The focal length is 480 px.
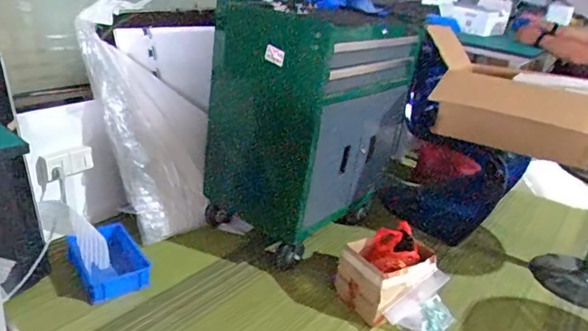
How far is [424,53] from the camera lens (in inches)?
75.09

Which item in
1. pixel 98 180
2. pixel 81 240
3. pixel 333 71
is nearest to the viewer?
pixel 81 240

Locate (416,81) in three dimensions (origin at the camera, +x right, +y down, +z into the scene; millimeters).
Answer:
(496, -343, 1969)

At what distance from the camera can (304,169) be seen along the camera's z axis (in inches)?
62.25

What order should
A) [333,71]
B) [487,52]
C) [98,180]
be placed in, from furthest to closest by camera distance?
[487,52]
[333,71]
[98,180]

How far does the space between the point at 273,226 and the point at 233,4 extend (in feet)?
2.597

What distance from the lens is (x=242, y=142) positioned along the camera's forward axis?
1.723 meters

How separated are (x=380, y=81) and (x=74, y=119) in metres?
1.097

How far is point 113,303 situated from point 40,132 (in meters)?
0.611

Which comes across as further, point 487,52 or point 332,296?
point 487,52

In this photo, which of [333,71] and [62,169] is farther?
[333,71]

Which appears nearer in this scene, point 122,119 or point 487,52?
point 122,119

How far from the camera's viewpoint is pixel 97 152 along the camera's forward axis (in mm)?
1678

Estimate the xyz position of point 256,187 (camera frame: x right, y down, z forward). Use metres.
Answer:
(-0.136, 0.080, 1.731)

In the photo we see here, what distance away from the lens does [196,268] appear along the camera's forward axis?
5.273 feet

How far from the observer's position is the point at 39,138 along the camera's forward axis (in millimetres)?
1540

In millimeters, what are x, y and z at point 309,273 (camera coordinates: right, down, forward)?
(53, 376, 1654)

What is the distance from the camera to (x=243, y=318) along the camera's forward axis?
1375 millimetres

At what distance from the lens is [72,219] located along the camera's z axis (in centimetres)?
150.1

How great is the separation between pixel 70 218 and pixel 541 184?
2362 millimetres

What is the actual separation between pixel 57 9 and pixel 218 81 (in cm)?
74.9

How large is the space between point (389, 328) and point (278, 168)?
0.625 meters

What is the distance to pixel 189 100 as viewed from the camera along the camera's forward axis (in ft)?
5.828
